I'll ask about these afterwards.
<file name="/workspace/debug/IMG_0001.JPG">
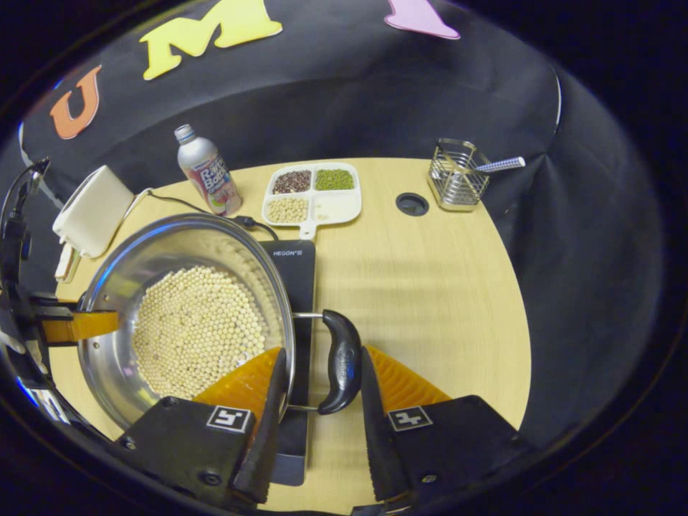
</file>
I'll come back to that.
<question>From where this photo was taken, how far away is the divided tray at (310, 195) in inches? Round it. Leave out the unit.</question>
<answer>14</answer>
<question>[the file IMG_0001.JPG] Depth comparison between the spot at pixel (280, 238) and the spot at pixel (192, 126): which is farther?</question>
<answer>spot at pixel (192, 126)</answer>
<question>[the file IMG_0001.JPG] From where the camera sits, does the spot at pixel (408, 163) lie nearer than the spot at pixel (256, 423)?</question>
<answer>no</answer>
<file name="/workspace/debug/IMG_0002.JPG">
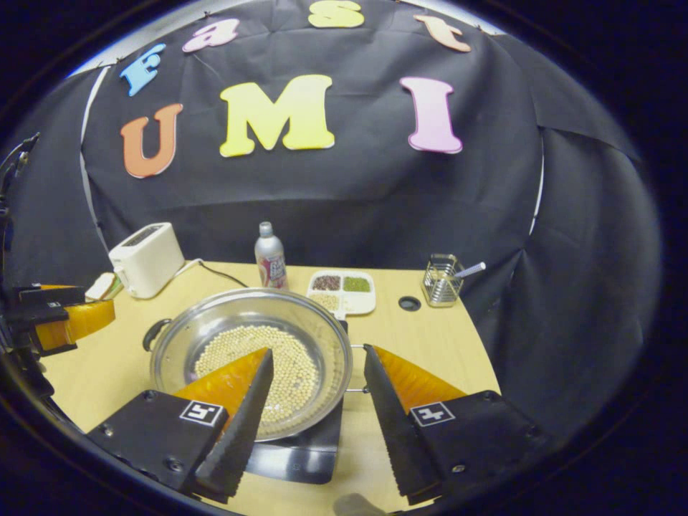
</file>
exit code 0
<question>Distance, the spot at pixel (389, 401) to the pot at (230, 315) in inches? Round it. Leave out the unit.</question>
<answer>13</answer>
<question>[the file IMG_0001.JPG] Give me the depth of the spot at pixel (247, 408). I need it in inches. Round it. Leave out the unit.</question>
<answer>3</answer>
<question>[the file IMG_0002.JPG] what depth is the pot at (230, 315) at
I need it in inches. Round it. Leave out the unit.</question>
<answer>13</answer>
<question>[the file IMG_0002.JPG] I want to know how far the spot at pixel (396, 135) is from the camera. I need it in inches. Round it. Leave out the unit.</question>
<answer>22</answer>
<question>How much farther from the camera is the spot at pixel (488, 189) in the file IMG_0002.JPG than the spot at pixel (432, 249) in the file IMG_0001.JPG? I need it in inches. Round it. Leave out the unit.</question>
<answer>12</answer>
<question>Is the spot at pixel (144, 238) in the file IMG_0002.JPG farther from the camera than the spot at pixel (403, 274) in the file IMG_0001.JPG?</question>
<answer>yes</answer>
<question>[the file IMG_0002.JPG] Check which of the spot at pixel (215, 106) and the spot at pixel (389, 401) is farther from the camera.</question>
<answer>spot at pixel (215, 106)</answer>
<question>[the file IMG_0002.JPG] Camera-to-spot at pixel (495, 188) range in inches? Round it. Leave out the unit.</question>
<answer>23</answer>
